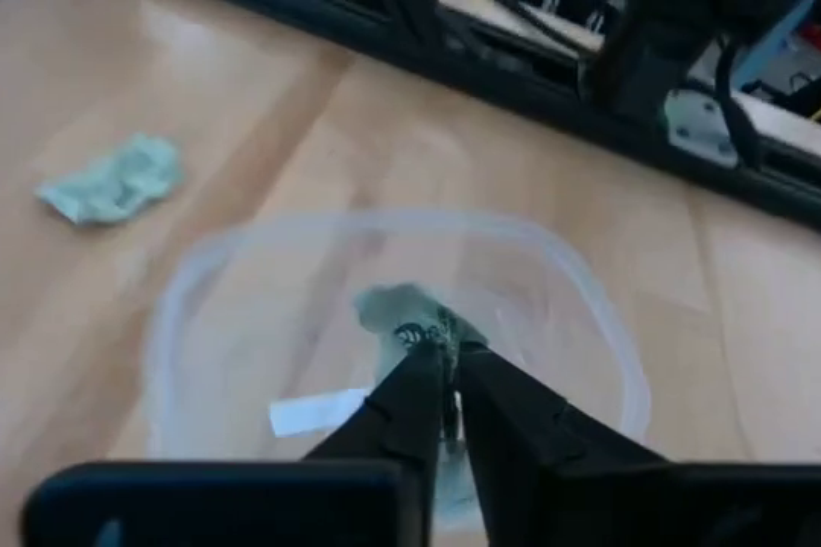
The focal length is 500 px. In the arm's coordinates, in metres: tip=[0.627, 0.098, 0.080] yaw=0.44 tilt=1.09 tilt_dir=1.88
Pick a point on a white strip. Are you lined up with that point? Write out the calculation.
White strip: pixel (318, 411)
Where the gripper would land if lowered straight down: (381, 469)
Gap right in the image ≈ -0.022 m
Gap up in the image ≈ 0.016 m
Image right, in the arm's axes = (cos(yaw), sin(yaw)) = (cos(0.44), sin(0.44)) = (0.905, 0.426)
Image up, in the arm's axes = (-sin(yaw), cos(yaw)) = (-0.426, 0.905)
Move = gap right × image right + gap up × image up = -0.022 × (0.905, 0.426) + 0.016 × (-0.426, 0.905) = (-0.027, 0.005) m
New position = tip + move = (0.627, 0.098) + (-0.027, 0.005) = (0.600, 0.103) m
Length of the move = √((-0.027)² + 0.005²) = 0.027 m
Lined up (within 0.02 m)? 0.027 ≥ 0.02, so no
